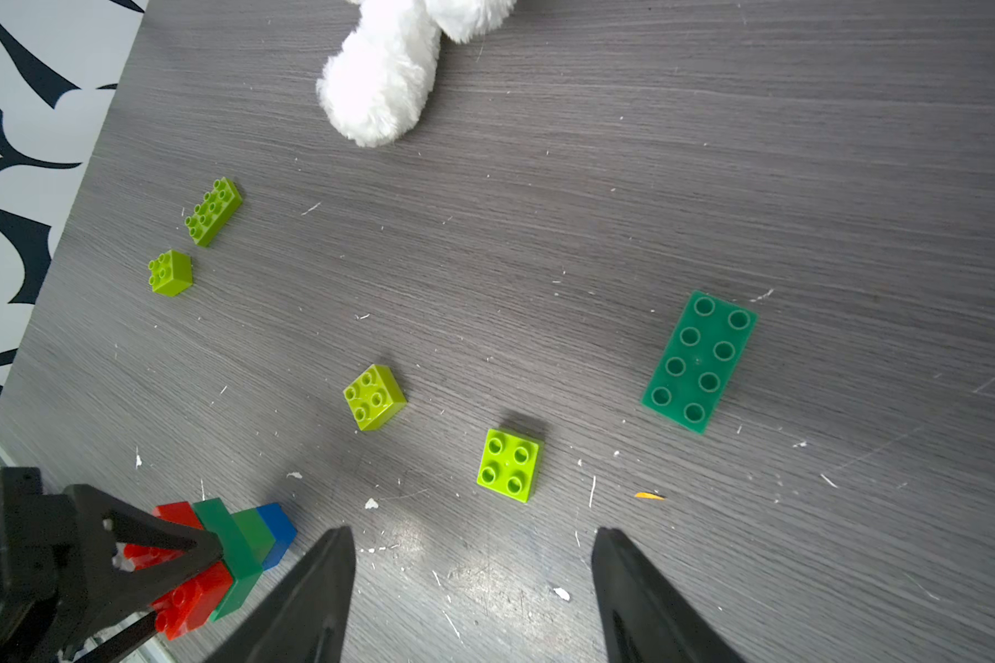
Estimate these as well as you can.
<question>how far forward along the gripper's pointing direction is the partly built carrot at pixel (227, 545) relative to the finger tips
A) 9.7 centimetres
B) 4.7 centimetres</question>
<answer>A) 9.7 centimetres</answer>
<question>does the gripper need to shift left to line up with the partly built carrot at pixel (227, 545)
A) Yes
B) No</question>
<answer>A) Yes</answer>
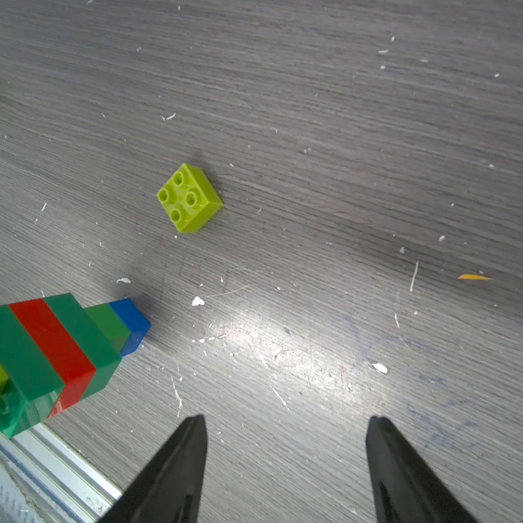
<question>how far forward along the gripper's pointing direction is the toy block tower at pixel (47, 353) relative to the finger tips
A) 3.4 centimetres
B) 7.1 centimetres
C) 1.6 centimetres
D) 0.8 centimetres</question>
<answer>B) 7.1 centimetres</answer>
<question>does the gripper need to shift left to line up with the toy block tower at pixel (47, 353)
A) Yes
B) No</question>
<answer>A) Yes</answer>
